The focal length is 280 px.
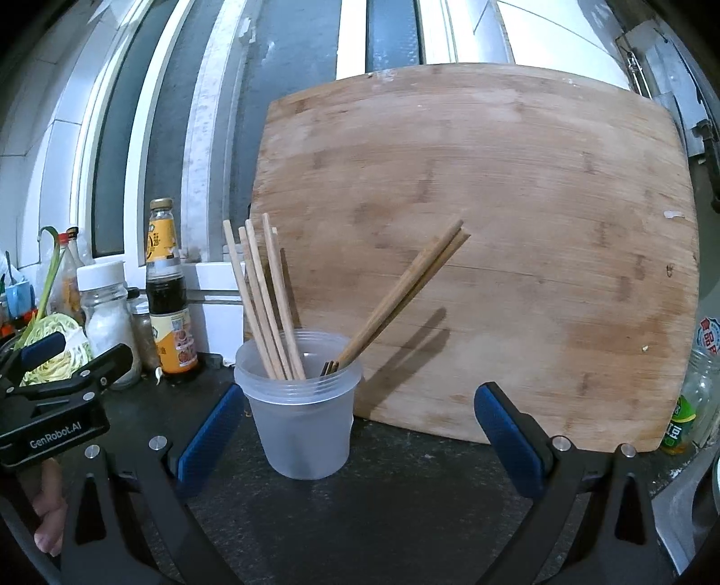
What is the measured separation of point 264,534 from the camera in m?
0.135

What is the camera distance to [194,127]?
32.2cm

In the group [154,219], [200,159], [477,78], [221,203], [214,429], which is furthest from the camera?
[221,203]

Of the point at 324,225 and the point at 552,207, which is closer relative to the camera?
the point at 552,207

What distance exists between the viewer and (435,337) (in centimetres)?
24.0

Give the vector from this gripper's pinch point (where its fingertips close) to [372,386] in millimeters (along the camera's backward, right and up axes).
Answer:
(-141, 12, -46)

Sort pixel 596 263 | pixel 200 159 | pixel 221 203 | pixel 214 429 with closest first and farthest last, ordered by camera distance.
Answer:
1. pixel 214 429
2. pixel 596 263
3. pixel 200 159
4. pixel 221 203

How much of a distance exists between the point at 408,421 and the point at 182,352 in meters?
0.295

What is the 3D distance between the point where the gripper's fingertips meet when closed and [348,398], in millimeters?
65

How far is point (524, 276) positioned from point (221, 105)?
18.98 inches

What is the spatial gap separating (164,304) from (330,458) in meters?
0.270

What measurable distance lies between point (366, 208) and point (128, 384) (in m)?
0.391

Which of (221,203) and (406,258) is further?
(221,203)

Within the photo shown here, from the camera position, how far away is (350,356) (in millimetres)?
183

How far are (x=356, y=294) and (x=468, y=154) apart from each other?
172 millimetres

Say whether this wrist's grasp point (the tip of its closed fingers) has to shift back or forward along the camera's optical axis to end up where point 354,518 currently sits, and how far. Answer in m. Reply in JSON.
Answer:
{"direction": "forward", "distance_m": 0.029}

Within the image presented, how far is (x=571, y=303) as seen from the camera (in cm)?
18.5

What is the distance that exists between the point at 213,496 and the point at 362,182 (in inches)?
12.39

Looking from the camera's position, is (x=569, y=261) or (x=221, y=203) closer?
(x=569, y=261)

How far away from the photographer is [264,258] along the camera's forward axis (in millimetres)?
316

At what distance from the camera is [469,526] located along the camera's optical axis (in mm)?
141

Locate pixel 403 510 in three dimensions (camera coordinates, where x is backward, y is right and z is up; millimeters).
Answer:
(-163, 33, -155)

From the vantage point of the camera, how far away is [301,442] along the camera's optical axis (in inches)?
7.00

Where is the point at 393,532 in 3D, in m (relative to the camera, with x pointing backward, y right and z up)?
(-0.144, 0.023, -0.159)

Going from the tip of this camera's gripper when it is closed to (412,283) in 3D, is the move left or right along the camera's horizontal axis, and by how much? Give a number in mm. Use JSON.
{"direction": "right", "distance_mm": 30}

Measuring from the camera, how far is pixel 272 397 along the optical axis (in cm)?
16.3

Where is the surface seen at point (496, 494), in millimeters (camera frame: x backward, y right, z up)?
(-166, 111, -155)
